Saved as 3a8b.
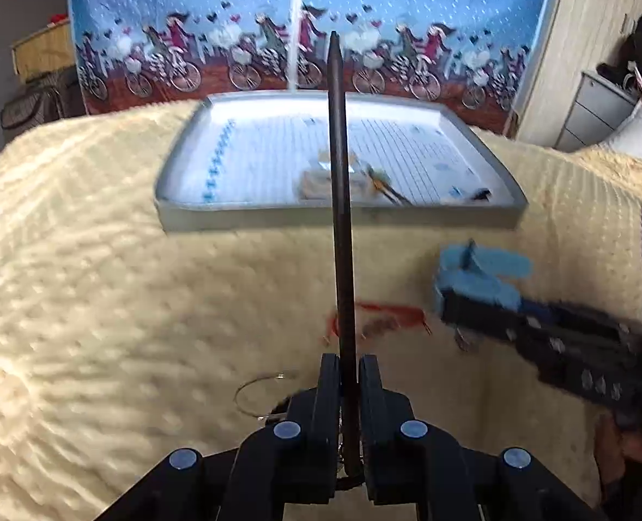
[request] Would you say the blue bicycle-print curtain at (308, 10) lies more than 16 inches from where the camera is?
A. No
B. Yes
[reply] B. Yes
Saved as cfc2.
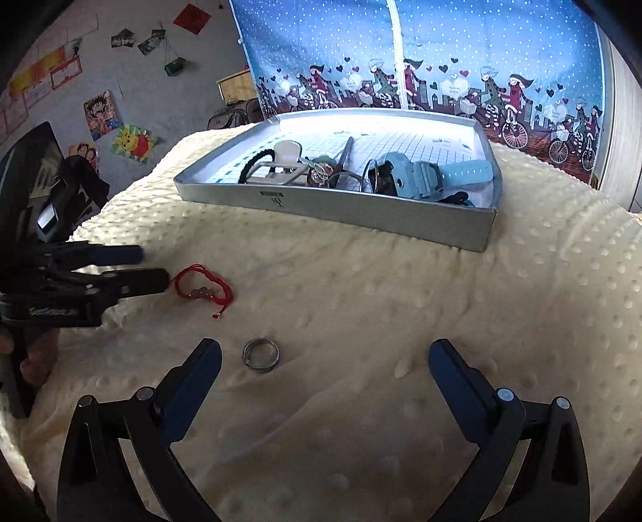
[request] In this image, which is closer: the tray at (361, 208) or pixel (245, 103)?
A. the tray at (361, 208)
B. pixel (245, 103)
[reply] A. the tray at (361, 208)
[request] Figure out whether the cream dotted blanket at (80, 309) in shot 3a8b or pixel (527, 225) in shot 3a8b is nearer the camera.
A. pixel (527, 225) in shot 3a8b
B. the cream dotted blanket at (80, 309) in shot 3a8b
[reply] B. the cream dotted blanket at (80, 309) in shot 3a8b
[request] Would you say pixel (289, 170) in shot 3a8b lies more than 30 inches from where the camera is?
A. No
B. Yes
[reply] A. No
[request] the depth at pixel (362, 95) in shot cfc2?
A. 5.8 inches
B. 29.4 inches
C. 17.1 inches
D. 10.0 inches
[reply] B. 29.4 inches
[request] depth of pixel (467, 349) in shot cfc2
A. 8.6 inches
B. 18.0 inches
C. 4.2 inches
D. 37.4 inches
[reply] C. 4.2 inches
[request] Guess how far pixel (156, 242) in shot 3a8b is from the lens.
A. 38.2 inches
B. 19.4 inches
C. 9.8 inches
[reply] C. 9.8 inches
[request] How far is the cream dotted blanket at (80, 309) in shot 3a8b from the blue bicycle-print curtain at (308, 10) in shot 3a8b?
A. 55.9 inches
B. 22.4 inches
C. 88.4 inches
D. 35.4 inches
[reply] D. 35.4 inches
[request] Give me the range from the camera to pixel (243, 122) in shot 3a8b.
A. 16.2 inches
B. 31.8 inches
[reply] A. 16.2 inches
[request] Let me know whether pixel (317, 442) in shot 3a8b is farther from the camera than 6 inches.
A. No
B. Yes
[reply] A. No
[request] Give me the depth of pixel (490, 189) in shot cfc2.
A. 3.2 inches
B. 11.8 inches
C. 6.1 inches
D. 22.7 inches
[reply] C. 6.1 inches
